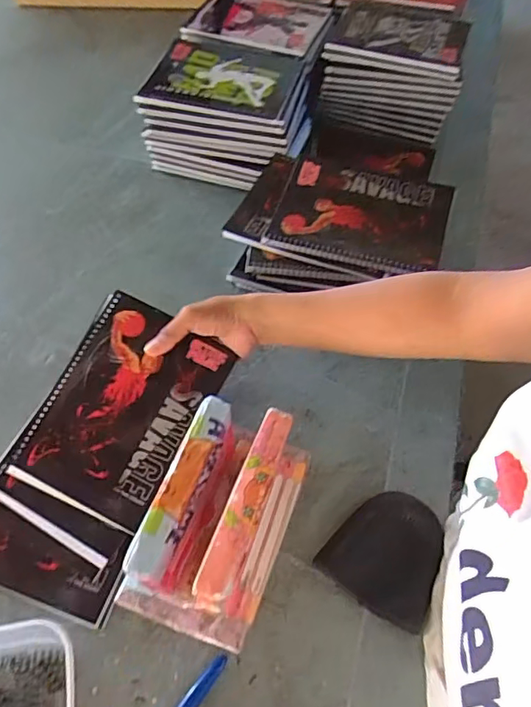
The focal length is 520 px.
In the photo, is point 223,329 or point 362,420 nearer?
point 223,329

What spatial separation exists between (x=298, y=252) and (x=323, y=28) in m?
0.521

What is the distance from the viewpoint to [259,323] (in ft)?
1.670

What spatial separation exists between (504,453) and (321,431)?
0.271 meters

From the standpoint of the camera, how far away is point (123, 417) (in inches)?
19.76

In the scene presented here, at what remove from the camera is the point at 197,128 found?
0.705 meters

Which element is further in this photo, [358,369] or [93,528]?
[358,369]

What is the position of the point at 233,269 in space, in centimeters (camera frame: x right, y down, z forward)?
(-4.1, -10.8, 67.0)

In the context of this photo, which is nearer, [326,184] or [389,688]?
[389,688]

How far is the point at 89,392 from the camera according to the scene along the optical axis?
0.506 metres

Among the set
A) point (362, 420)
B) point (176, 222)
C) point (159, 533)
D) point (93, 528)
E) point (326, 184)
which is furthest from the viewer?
point (176, 222)

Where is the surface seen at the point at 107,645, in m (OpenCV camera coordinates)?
(-0.134, 0.248, 0.443)

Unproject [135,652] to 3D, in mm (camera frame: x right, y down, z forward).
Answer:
(-110, 254, 443)

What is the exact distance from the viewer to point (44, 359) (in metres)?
0.601

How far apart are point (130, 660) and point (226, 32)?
2.777 feet

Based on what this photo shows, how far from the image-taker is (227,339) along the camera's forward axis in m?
0.522

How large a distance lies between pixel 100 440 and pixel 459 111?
744mm

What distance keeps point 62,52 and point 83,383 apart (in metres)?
0.974

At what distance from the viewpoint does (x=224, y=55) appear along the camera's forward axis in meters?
0.779

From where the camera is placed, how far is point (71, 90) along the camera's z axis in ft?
3.904

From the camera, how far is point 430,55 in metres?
0.815

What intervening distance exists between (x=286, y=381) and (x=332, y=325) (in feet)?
0.410

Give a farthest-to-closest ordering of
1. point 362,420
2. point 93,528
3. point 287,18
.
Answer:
point 287,18
point 362,420
point 93,528
